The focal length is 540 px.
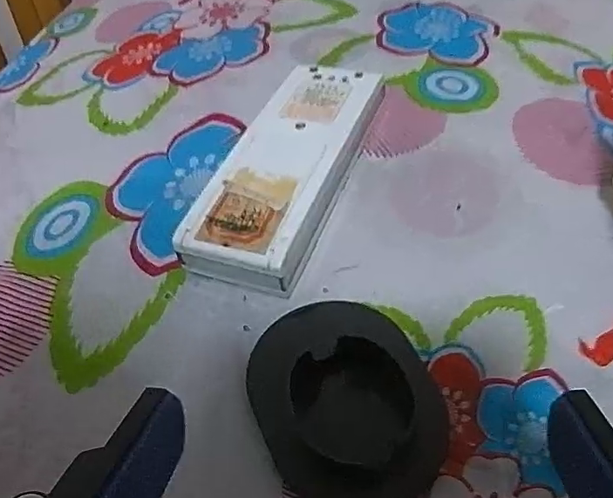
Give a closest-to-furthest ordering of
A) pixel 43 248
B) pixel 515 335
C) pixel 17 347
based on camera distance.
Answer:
pixel 515 335 → pixel 17 347 → pixel 43 248

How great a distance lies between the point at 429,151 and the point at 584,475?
169 millimetres

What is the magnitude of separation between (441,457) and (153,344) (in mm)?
104

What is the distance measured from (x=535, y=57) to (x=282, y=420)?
0.809 feet

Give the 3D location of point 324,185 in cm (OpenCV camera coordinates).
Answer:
(0.7, -2.4, 20.0)

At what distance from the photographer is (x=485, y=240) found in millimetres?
195

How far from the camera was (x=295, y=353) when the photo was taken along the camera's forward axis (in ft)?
0.547

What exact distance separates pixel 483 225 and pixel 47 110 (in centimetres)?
26.1

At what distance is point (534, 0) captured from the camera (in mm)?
328

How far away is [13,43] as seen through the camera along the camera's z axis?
687 mm

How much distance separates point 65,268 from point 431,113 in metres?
0.181

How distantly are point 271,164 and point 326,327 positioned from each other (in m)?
0.070

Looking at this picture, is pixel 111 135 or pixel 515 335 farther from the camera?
pixel 111 135

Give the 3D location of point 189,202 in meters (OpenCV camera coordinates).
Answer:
(-0.050, -0.020, 0.227)

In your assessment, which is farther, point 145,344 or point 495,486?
point 145,344

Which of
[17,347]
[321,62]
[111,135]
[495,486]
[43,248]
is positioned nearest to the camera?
[495,486]

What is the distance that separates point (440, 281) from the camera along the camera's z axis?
0.186 meters

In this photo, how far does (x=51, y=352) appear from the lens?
0.607 ft

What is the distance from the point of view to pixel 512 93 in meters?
0.254

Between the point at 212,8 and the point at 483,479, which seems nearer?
the point at 483,479

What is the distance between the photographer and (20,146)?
27.7 centimetres

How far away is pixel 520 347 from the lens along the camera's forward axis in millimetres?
165

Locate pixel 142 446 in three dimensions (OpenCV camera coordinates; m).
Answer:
(-0.032, 0.037, 0.095)
